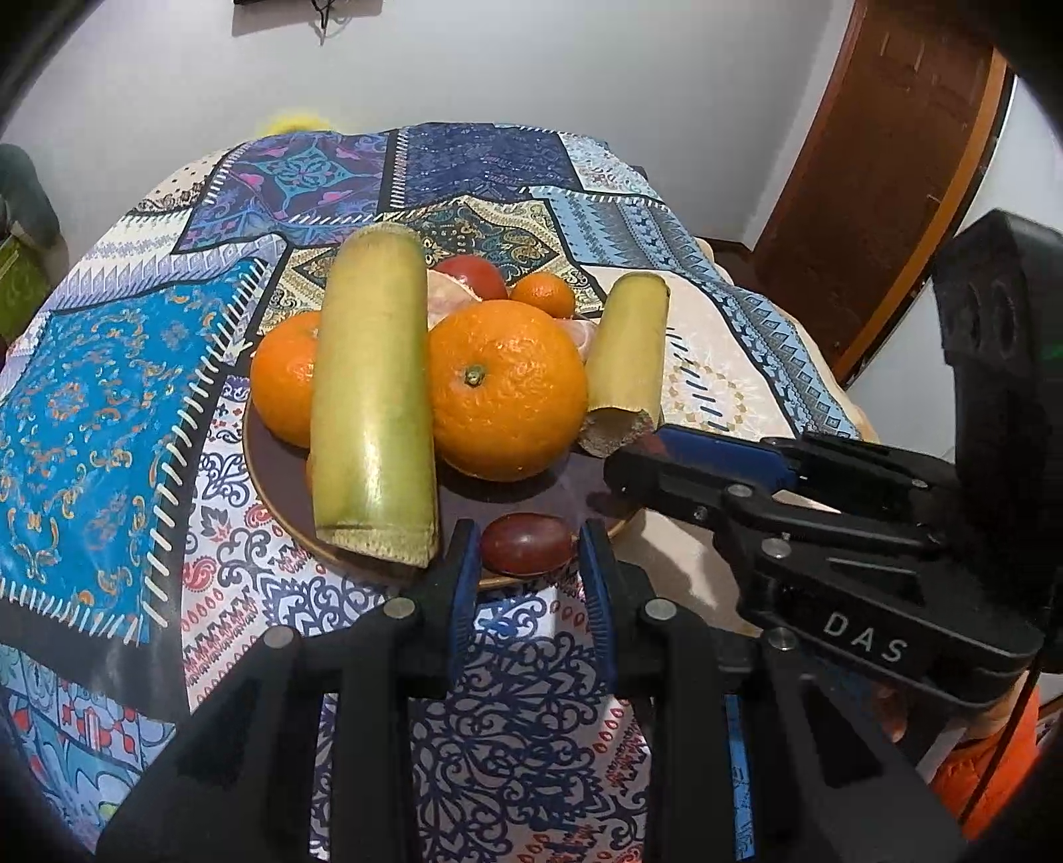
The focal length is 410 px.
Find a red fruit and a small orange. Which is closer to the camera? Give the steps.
Red fruit: pixel (470, 271), depth ≈ 19.9 cm
Small orange: pixel (507, 379), depth ≈ 12.9 cm
Compare the depths: 12.9 < 19.9
Answer: small orange
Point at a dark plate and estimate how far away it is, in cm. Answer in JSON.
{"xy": [573, 492], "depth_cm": 16.2}
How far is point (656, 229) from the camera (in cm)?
38.7
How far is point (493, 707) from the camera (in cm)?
11.6
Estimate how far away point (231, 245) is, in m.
0.238
